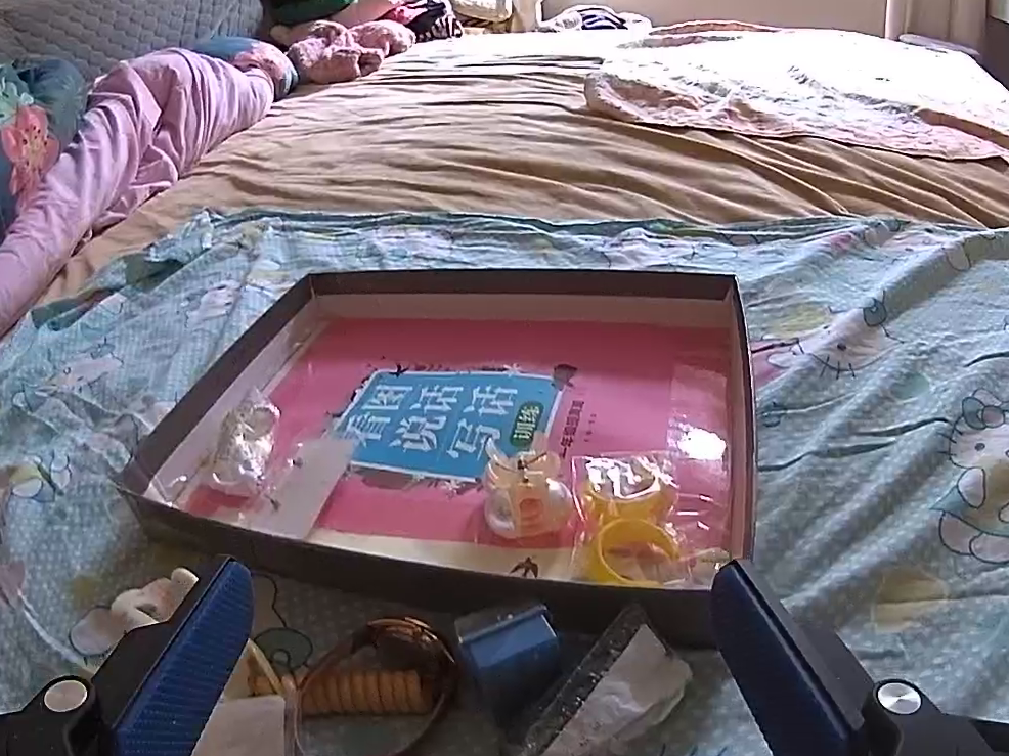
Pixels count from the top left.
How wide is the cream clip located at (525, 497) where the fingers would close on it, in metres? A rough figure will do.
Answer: Around 0.04 metres.
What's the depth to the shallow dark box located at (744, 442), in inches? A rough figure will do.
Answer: Around 11 inches.
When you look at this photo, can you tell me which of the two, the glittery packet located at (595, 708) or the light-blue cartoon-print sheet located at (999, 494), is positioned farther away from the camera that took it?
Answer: The light-blue cartoon-print sheet.
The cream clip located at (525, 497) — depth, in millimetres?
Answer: Around 265 millimetres.
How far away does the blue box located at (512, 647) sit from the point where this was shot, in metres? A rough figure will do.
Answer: Around 0.20 metres.
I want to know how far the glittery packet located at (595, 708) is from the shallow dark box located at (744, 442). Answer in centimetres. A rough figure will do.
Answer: Around 14 centimetres.
